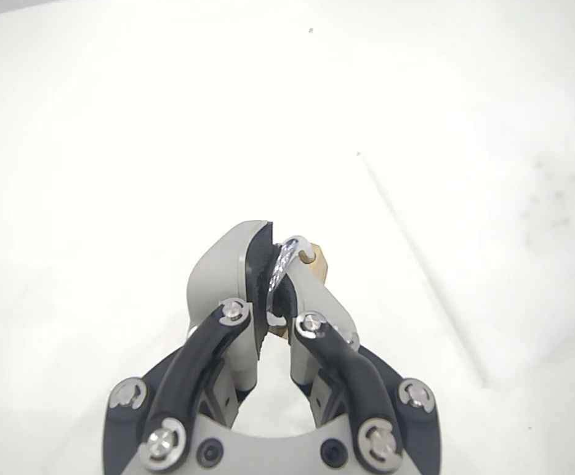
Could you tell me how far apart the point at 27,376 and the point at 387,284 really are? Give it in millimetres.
About 223 mm

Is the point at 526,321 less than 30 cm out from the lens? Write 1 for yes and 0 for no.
1

